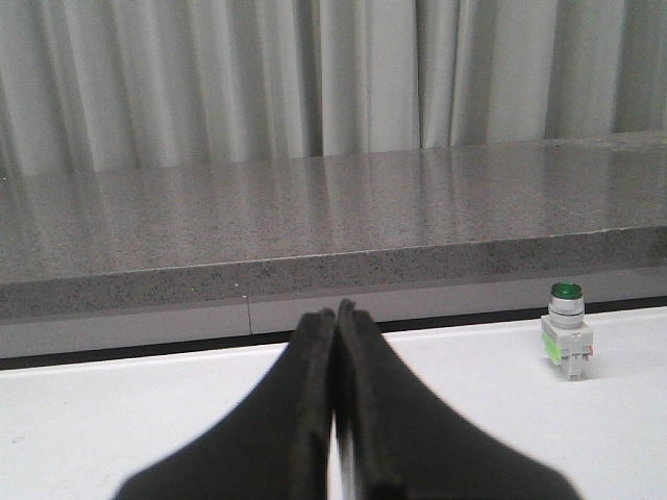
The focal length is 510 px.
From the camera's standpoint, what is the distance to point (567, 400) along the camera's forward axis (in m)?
0.424

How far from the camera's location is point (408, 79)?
1104 millimetres

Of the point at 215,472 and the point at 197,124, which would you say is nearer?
the point at 215,472

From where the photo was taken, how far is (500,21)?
1.132 metres

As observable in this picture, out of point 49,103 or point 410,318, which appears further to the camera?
point 49,103

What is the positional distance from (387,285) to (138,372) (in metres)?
0.263

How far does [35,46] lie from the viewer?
1051 millimetres

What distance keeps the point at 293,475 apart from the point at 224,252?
1.629 feet

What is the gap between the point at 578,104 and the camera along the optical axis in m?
1.227

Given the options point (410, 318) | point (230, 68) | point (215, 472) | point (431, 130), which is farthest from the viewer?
point (431, 130)

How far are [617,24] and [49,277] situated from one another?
1.201 meters

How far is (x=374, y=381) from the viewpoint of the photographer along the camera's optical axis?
8.6 centimetres

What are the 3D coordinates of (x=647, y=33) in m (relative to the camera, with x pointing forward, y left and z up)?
(1.162, -0.707, 0.436)

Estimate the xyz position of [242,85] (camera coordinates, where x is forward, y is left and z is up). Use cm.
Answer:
(110.2, 19.8, 30.3)

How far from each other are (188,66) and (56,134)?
1.045ft

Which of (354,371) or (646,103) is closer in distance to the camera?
(354,371)

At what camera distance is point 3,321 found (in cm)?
50.9

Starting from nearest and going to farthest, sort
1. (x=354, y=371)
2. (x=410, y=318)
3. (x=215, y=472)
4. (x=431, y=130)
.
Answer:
(x=215, y=472), (x=354, y=371), (x=410, y=318), (x=431, y=130)

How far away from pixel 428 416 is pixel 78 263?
54.5 centimetres

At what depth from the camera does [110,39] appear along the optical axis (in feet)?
3.529

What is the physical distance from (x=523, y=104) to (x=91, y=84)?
3.115ft

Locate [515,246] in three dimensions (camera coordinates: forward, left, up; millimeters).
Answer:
(526, -186, -20)

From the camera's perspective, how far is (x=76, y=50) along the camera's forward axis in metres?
1.038
